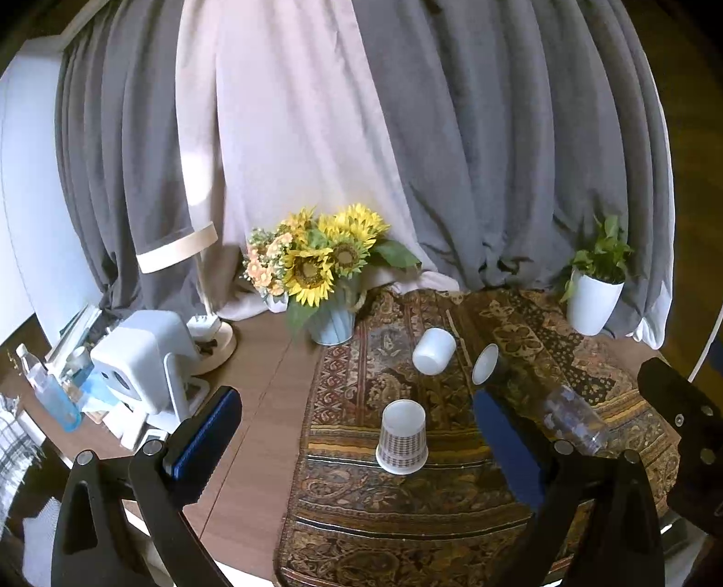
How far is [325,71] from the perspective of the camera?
0.428 metres

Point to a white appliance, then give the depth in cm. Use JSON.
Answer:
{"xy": [143, 359], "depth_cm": 32.0}

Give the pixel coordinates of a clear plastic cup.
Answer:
(576,420)

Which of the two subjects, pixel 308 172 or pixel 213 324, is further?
pixel 213 324

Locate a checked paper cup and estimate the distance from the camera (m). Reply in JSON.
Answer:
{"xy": [402, 436], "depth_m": 0.287}

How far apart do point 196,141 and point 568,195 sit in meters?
0.867

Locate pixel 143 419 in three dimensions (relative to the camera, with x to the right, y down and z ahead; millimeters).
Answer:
(-415, 234, 379)

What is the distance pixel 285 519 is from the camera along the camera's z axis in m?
0.263

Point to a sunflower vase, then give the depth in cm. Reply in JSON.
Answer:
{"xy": [331, 317], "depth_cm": 54.3}

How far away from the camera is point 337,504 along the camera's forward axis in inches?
11.23

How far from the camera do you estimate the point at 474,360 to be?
502 millimetres

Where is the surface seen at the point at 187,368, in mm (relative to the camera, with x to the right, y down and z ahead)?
(-299, 126, 407)

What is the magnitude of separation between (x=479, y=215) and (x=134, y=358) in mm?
681

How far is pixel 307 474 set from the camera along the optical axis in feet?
1.074

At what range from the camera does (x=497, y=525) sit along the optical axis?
22.6cm

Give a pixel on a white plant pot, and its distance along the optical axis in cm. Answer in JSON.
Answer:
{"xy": [592, 305], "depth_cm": 46.7}

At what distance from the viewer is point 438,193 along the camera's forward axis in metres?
0.548

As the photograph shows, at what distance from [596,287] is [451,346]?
351 millimetres

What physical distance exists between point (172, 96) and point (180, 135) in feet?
0.446

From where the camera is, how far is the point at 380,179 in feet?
1.791

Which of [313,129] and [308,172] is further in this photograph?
[308,172]

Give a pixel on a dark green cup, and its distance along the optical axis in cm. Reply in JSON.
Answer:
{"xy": [487, 363], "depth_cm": 43.7}
